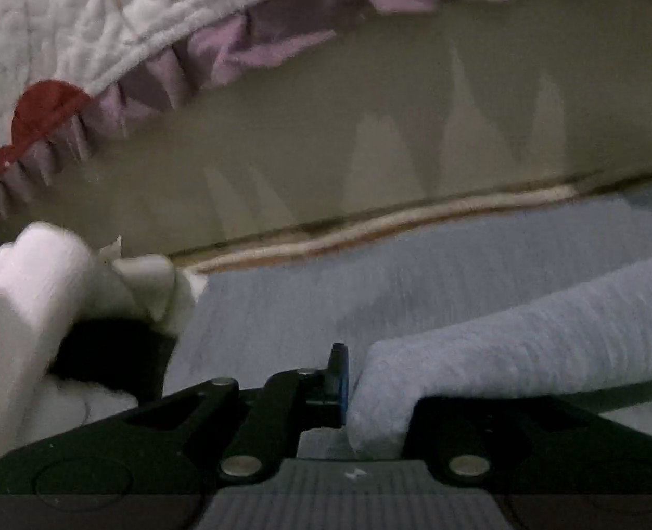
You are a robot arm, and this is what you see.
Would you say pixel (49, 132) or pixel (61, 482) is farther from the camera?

Pixel (49, 132)

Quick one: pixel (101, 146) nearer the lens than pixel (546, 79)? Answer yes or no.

No

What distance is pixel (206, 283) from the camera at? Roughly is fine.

36 cm

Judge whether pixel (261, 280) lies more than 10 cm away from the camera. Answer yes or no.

Yes

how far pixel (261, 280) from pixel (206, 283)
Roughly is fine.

5 cm

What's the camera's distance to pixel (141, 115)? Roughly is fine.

28 cm

